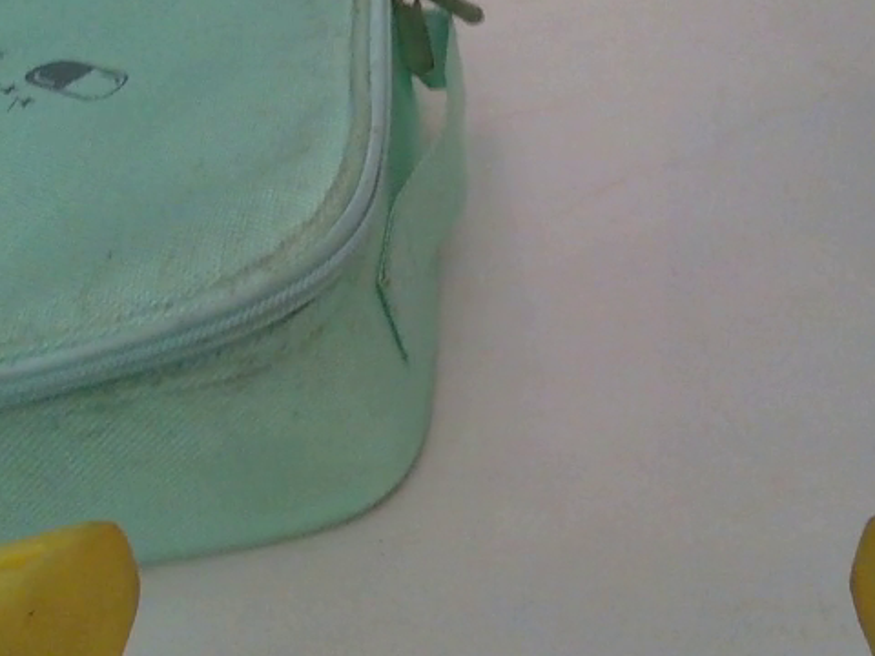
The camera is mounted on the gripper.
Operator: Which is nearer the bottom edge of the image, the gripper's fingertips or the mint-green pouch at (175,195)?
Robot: the gripper's fingertips
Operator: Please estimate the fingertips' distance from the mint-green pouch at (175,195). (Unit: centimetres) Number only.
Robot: 11.9
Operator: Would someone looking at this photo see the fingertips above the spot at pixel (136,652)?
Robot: yes
